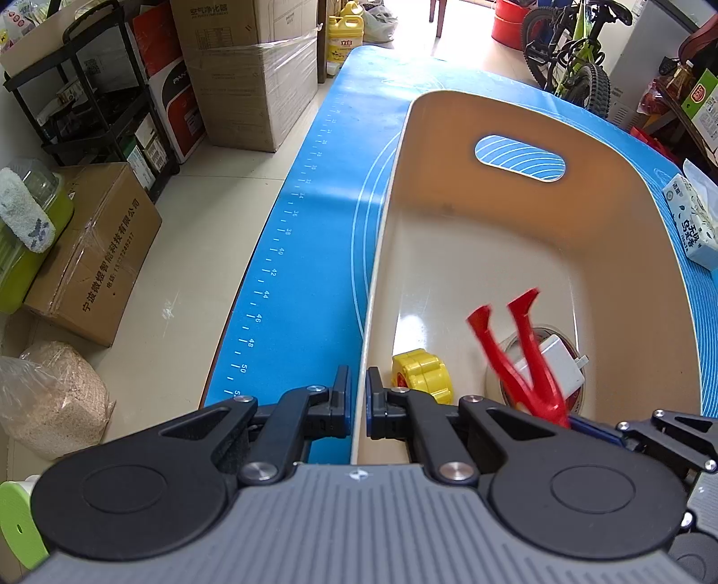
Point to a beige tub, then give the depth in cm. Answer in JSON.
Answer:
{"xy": [449, 180], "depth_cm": 26.1}

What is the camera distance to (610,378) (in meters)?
0.202

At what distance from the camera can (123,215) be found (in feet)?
2.066

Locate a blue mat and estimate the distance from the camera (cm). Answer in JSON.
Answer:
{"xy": [287, 252], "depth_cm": 26.5}

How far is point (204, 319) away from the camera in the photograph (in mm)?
698

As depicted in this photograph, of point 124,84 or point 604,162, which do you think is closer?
point 604,162

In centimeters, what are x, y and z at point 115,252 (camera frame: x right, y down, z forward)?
(-56.7, -9.9, 62.5)

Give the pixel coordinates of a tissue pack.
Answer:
(693, 225)

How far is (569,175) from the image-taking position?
0.748 ft

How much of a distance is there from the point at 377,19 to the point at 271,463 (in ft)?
5.709

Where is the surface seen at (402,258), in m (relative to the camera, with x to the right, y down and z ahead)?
(0.034, -0.029, 0.265)

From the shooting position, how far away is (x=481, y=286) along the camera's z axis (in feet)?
0.859

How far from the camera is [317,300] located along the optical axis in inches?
9.81

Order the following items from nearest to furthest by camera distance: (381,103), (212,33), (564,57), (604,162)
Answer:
(604,162)
(381,103)
(212,33)
(564,57)

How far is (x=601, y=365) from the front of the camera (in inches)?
8.57

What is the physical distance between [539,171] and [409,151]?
8.48 inches

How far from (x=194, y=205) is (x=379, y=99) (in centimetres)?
67.4

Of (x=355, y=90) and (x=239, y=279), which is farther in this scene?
(x=239, y=279)

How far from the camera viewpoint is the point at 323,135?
327mm

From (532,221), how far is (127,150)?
0.888 m
